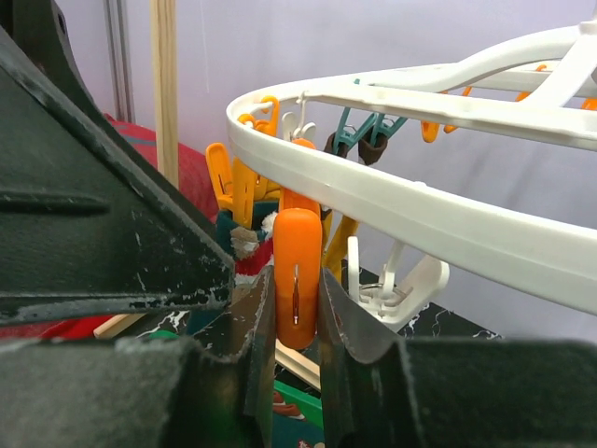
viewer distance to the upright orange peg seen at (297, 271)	0.119 m
